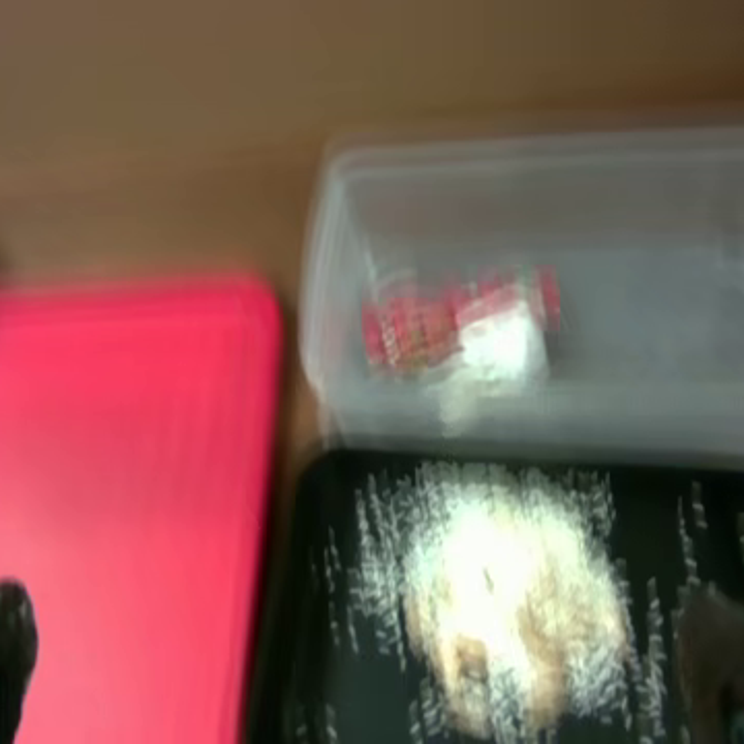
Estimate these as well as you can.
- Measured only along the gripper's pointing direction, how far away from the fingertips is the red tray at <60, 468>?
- 31.5 centimetres.
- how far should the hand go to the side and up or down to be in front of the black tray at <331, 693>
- Left by 1.4 centimetres; down by 23.3 centimetres.
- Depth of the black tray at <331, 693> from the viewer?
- 35.6 centimetres.
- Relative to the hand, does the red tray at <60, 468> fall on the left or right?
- Left.
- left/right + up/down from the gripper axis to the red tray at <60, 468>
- Left by 20.4 centimetres; down by 17.9 centimetres.
